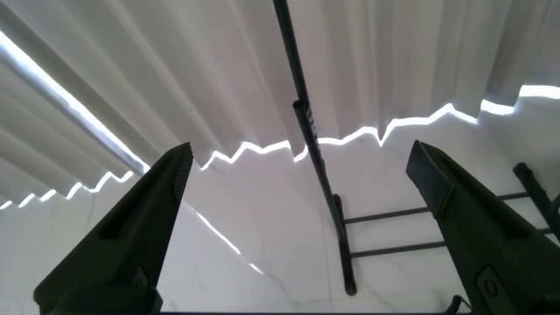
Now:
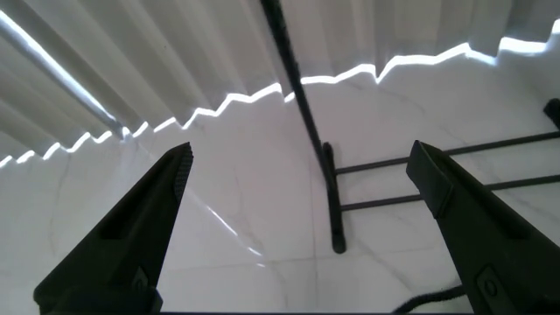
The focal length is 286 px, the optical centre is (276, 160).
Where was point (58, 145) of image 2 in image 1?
[79, 185]
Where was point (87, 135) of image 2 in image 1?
[109, 174]
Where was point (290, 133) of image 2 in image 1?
[302, 182]
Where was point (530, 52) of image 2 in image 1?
[503, 114]
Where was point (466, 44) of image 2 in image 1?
[450, 104]
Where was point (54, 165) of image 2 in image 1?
[78, 205]
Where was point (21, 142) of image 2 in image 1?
[42, 181]
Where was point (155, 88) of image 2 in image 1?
[178, 138]
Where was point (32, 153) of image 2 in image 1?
[54, 192]
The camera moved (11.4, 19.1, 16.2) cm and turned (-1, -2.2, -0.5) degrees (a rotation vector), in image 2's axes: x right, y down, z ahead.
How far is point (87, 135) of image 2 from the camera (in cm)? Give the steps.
Same point in image 1: (109, 174)
Lens distortion: small
Corrected for the turn = (109, 174) rotated by (1, 2.2, 0.5) degrees = (123, 167)
Disparity in x = 123 - 87 = 36 px
Pixels from centre = 123 - 276 = -153 px
Depth = (focal length * move right - pixels from centre * move ahead) / disparity = (286 * 11.4 - (-153) * 16.2) / 36 = (3260.4 - (-2478.6)) / 36 = 5739 / 36 = 159.4 cm
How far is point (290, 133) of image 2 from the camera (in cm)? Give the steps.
Same point in image 1: (302, 182)
Lens distortion: small
Corrected for the turn = (302, 182) rotated by (1, 2.2, 0.5) degrees = (313, 177)
Disparity in y = 177 - 133 = 44 px
Pixels from centre = 177 - 160 = 17 px
Depth = (focal length * move down - pixels from centre * move ahead) / disparity = (286 * 19.1 - 17 * 16.2) / 44 = (5462.6 - 275.4) / 44 = 5187.2 / 44 = 117.9 cm
